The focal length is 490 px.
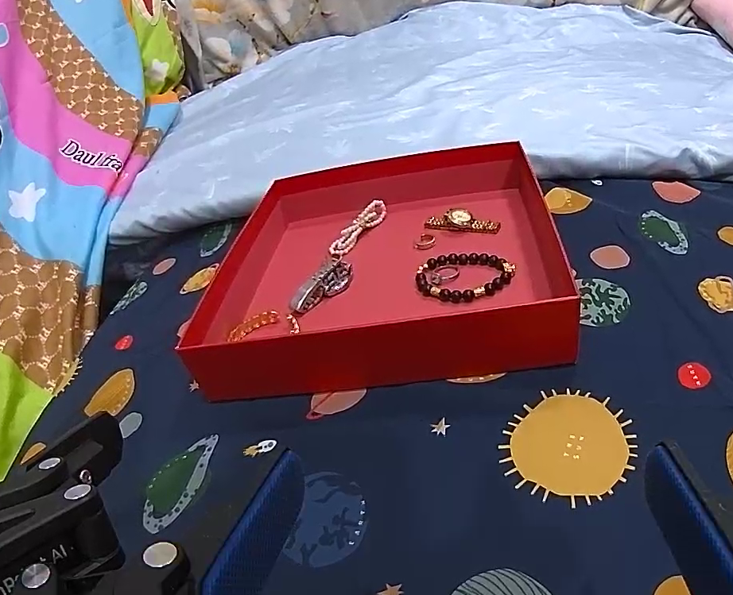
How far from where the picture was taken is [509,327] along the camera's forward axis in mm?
251

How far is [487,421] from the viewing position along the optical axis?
0.250 metres

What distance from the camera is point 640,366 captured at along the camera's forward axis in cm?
24.9

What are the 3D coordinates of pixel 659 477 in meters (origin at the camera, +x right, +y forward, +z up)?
(0.063, 0.090, -0.040)

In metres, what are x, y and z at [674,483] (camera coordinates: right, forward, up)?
(0.062, 0.081, -0.039)

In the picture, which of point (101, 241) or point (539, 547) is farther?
point (101, 241)

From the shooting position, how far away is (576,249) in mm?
349

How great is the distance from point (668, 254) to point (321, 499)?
11.68 inches

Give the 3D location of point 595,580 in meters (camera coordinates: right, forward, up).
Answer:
(0.092, 0.168, -0.122)

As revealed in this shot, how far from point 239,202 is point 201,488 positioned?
32.3 cm

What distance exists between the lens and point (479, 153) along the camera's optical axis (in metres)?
0.432

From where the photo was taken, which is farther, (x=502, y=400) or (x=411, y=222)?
(x=411, y=222)

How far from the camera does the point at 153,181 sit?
0.618 meters

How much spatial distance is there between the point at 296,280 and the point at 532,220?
0.200 m

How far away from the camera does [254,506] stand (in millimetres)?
90

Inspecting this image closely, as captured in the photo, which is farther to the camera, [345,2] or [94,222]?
[345,2]

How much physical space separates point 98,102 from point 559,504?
2.762ft

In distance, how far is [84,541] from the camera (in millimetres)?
90

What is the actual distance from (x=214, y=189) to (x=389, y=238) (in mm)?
233

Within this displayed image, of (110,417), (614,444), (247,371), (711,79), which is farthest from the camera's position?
(711,79)

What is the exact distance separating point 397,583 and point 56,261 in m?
0.521

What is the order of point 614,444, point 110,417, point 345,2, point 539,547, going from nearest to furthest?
1. point 110,417
2. point 539,547
3. point 614,444
4. point 345,2

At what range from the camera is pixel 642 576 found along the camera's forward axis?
16.1cm
